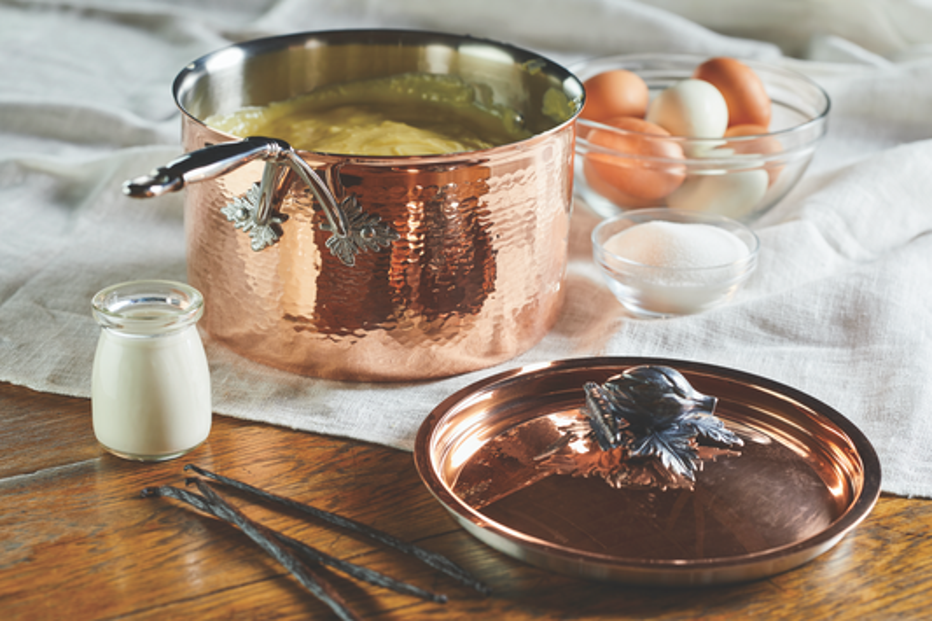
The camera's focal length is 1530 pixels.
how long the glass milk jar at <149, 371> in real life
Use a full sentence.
Measured along its longest side, the glass milk jar at <149, 371> is about 3.2 in.
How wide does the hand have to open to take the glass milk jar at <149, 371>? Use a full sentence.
A grasp on the glass milk jar at <149, 371> requires a jaw opening of about 2.0 in.
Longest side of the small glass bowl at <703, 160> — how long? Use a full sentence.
Along its longest axis, the small glass bowl at <703, 160> measures 6.0 in.
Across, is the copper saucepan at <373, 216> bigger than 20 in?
nope
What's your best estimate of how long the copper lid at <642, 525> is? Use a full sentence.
At its longest, the copper lid at <642, 525> measures roughly 7.9 in.
